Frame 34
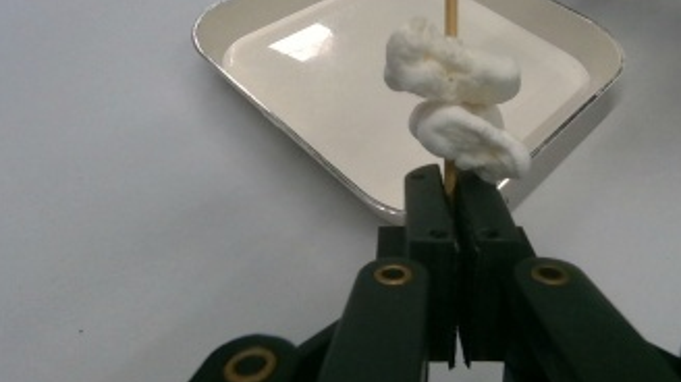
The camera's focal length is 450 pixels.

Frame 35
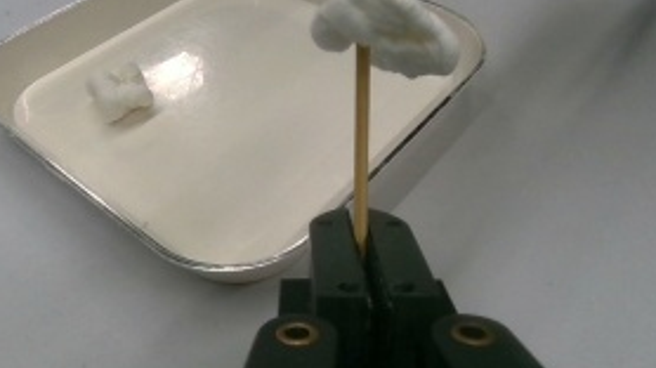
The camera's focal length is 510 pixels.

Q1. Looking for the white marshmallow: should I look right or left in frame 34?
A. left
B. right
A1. B.

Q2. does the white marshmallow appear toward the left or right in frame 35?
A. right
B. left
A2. B.

